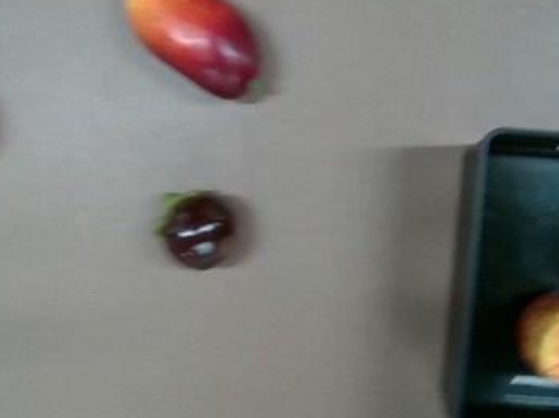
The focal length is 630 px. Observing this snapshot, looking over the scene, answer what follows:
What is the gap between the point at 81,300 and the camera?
550 millimetres

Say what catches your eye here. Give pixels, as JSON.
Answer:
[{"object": "box", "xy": [482, 275]}]

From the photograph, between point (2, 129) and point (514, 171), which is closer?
point (514, 171)

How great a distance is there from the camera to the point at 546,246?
509 mm

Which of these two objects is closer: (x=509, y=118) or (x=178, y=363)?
(x=509, y=118)

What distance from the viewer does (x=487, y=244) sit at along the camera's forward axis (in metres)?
0.512

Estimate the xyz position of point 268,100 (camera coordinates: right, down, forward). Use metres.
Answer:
(-0.008, -0.087, 0.519)

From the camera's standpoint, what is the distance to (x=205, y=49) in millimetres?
464

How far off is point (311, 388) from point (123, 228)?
0.695ft

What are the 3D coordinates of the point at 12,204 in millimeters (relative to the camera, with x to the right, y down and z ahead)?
(-225, -3, 546)

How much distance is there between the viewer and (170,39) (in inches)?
18.33

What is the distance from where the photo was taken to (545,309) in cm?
46.8

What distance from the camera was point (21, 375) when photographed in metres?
0.561

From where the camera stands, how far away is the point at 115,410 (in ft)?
1.828

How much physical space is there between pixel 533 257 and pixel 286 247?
208 mm

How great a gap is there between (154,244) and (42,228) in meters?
0.096

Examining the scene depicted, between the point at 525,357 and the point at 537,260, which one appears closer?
the point at 525,357

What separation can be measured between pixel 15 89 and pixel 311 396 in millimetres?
358
